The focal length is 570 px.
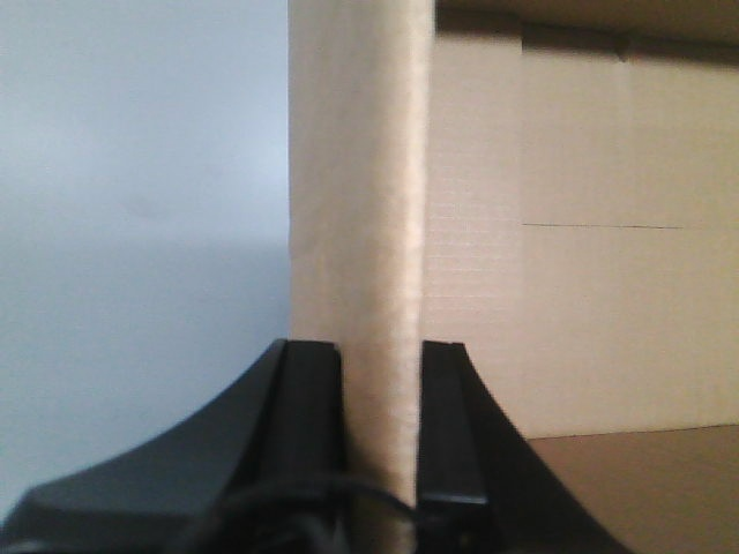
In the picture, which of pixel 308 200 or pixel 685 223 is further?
pixel 685 223

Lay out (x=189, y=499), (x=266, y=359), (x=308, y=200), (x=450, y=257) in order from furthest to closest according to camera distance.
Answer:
(x=450, y=257) → (x=308, y=200) → (x=266, y=359) → (x=189, y=499)

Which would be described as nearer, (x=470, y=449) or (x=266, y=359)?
(x=470, y=449)

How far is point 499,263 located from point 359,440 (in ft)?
0.84

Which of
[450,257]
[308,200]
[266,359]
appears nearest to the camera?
[266,359]

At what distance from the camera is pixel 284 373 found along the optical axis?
101mm

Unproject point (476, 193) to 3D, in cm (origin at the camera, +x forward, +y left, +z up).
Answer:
(33.2, -7.0, 3.4)

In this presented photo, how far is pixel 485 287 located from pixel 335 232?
0.23 meters

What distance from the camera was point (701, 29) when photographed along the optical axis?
35.8cm

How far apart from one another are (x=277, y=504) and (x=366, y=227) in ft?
0.15

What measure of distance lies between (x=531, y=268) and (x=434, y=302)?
0.204ft

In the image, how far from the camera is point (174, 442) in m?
0.07

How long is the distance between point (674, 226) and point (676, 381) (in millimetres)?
99

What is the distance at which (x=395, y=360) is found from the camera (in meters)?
0.09

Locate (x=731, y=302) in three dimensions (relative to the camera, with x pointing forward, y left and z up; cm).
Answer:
(36.2, -23.7, -3.3)

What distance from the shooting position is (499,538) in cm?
6.3

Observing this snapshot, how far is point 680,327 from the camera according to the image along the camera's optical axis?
1.200ft

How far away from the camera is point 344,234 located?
0.11 metres

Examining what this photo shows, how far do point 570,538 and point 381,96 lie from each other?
2.64 inches

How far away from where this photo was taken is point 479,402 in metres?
0.09

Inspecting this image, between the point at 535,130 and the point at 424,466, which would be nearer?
the point at 424,466

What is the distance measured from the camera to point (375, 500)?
8.5cm

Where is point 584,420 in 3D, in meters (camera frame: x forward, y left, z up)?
(0.343, -0.137, -0.101)
